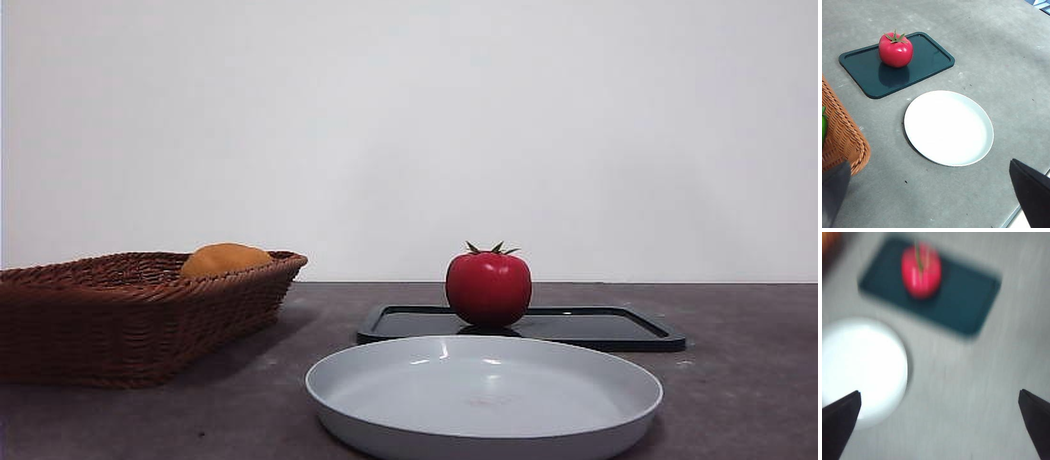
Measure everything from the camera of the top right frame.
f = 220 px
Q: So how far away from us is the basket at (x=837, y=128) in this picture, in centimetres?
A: Roughly 36 cm.
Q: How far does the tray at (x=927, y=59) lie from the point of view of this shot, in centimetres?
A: Roughly 58 cm.
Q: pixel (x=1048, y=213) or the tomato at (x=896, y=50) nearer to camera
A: Pixel (x=1048, y=213).
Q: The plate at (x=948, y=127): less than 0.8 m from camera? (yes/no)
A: Yes.
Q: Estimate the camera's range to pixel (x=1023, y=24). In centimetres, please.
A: Roughly 83 cm.
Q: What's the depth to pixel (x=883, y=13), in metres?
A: Roughly 0.69 m.
